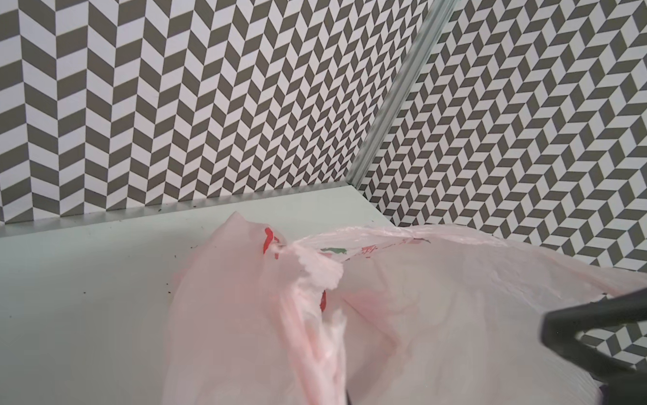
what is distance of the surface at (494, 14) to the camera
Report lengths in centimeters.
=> 62.2
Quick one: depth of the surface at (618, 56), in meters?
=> 0.531
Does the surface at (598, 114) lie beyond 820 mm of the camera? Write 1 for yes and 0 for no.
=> 0
